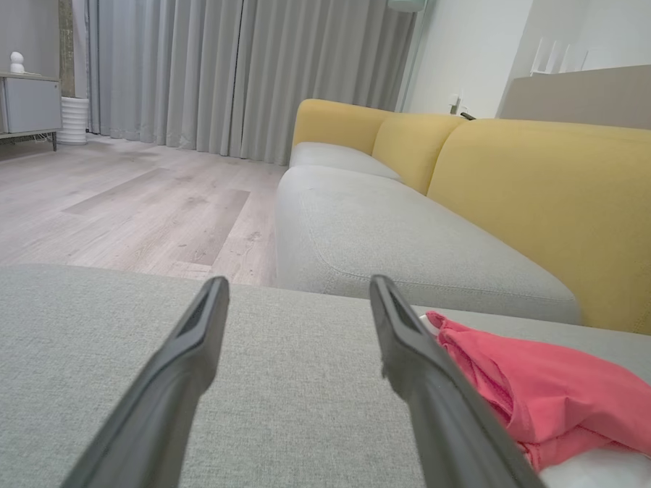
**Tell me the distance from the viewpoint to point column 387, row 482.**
~0.7 ft

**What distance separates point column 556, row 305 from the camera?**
~2.3 ft

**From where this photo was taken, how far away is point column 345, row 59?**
~11.0 ft

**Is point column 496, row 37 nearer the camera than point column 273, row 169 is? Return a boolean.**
True

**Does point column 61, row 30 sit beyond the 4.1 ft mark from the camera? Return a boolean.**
True

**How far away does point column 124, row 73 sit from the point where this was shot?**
~10.4 ft

